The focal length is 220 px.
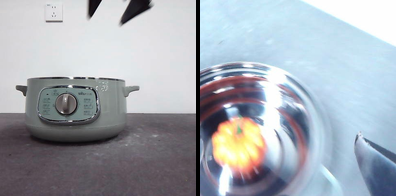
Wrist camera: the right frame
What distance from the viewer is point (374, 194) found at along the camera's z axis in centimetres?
11.1

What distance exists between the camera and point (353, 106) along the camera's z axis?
0.482m

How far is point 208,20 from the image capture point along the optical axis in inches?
21.96

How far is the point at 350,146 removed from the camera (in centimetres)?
43.5

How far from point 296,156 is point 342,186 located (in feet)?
0.352

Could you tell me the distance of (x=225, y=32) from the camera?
54.3cm

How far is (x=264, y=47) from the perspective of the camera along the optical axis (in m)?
0.535

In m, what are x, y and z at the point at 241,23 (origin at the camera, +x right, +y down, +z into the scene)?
(-0.148, -0.196, 0.566)

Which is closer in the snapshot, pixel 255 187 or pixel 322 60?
pixel 255 187

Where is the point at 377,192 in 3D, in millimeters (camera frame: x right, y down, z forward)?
(38, 45, 108)

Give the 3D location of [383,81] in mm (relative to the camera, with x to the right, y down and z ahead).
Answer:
(197, -39, 525)

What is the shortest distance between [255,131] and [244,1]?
0.450 metres

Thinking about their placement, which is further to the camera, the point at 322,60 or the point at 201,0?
the point at 201,0

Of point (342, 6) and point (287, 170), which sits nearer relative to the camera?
point (287, 170)

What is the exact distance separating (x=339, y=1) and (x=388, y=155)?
0.578 meters

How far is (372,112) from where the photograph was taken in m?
0.479

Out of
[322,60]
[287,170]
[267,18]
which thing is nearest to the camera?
[287,170]

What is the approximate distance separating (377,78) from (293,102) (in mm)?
277

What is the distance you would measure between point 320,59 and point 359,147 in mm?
431

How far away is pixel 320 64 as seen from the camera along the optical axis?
0.529 meters

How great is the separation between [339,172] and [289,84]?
198mm

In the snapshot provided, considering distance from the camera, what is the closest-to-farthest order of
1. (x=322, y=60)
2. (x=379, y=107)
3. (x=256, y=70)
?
(x=256, y=70)
(x=379, y=107)
(x=322, y=60)

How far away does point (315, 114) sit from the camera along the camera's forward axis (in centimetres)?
30.4
